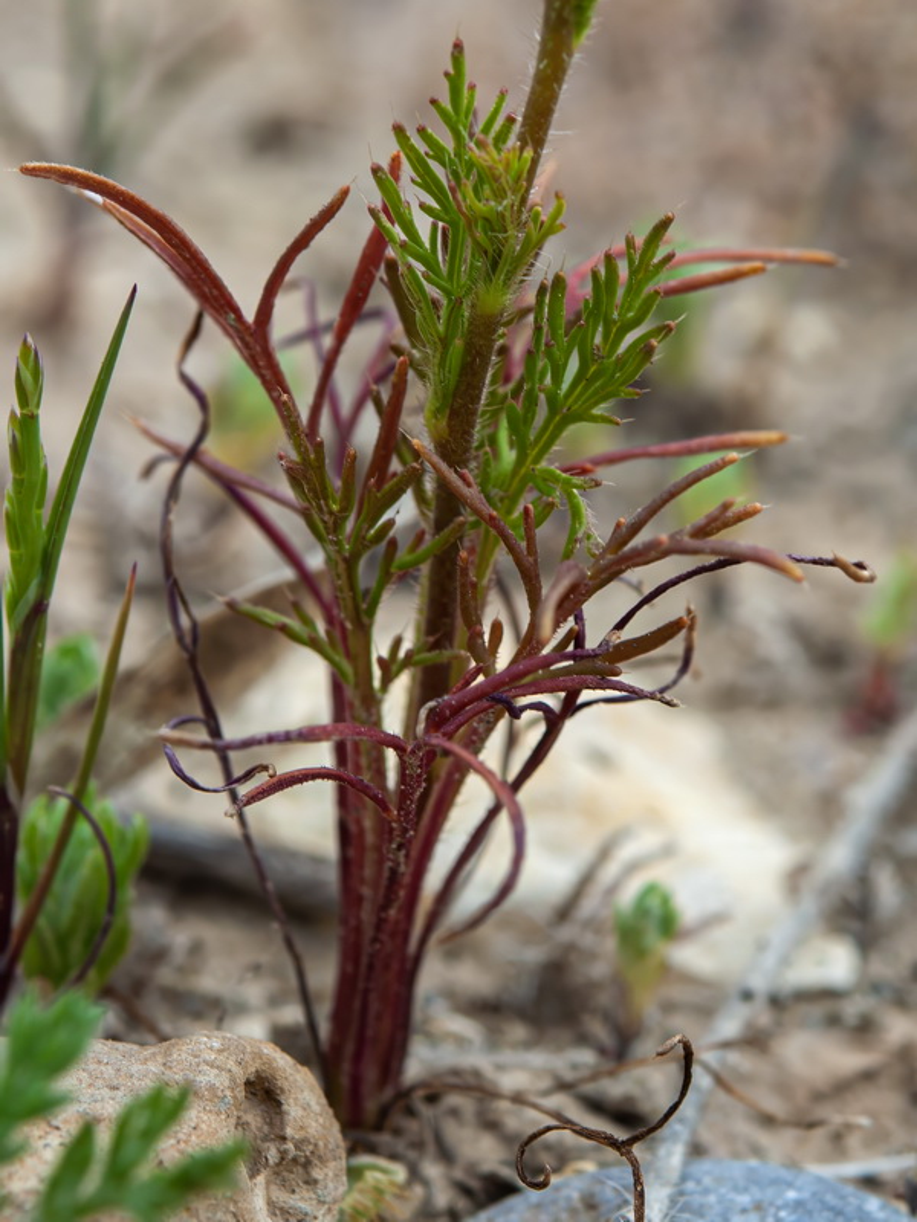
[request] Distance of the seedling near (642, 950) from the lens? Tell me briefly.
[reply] Approximately 14.0cm.
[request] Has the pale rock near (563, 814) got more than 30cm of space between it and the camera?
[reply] No.
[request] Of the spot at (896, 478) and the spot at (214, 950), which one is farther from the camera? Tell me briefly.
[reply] That's the spot at (896, 478).
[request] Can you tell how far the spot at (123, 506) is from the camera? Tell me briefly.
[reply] Maybe 21.3cm.
